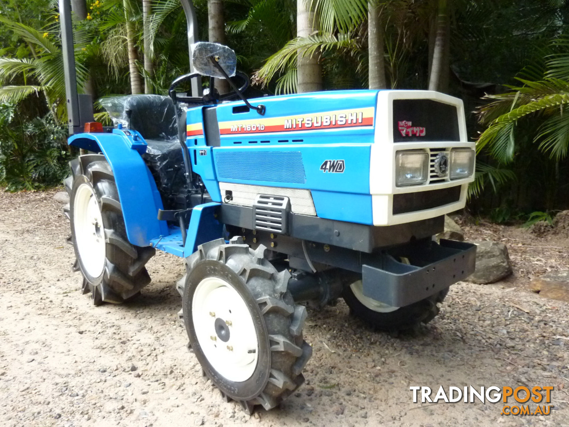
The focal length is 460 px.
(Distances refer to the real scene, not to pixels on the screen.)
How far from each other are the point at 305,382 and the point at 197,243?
103 centimetres

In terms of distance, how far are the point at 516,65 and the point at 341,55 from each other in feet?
8.55

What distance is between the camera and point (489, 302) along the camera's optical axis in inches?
152

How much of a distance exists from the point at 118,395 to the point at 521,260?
163 inches

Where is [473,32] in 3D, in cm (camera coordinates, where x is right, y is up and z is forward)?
(244, 233, 598)

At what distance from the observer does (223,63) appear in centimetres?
275

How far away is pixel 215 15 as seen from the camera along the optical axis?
21.6ft

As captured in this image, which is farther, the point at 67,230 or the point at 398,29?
the point at 67,230

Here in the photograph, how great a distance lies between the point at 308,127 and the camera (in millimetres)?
2275

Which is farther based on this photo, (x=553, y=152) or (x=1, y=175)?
(x=1, y=175)

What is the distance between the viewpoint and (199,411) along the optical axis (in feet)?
7.88

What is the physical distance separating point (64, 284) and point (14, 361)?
1.54 meters

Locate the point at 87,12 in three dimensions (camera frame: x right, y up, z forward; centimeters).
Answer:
(-429, 438, 1012)

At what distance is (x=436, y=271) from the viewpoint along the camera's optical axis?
7.29 feet

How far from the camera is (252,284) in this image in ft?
7.22

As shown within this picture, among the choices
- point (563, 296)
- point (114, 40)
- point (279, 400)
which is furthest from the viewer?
point (114, 40)

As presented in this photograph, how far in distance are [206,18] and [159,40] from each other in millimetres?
926

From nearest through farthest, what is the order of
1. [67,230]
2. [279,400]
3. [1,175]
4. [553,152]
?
[279,400] → [553,152] → [67,230] → [1,175]

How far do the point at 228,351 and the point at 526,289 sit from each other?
3070 mm

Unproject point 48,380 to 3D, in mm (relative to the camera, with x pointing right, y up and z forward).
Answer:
(-1371, -969, 2703)

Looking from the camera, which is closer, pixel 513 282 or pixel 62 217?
pixel 513 282

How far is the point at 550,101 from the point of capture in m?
4.05

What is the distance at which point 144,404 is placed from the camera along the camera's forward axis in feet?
8.09
